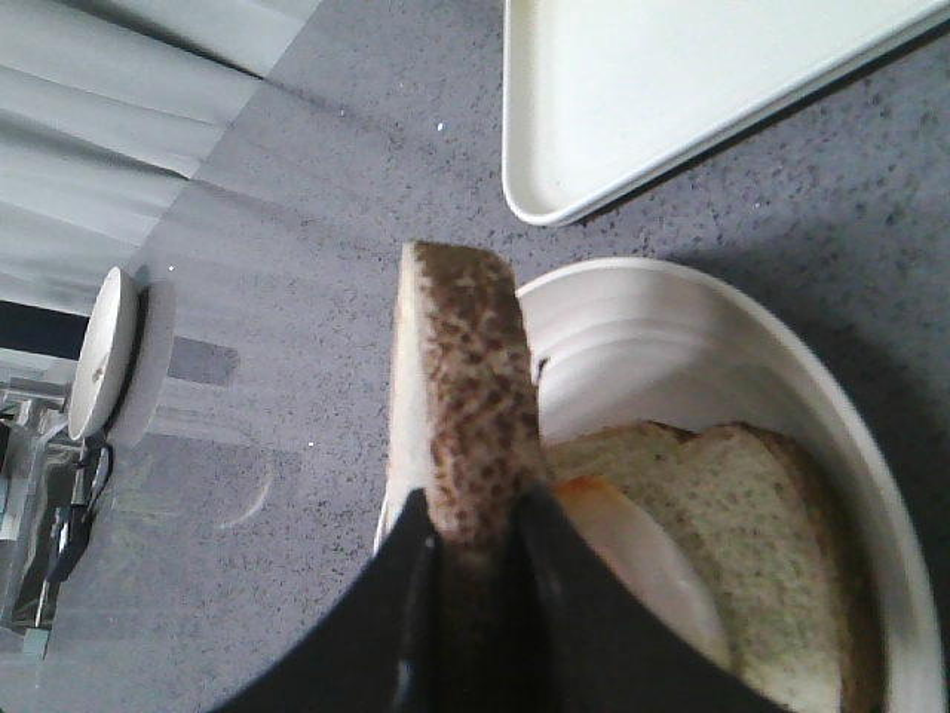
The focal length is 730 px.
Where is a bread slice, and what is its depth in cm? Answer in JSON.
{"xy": [750, 508], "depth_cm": 15.8}
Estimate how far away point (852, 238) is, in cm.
17.7
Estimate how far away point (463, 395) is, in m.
0.11
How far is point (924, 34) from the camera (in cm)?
17.6
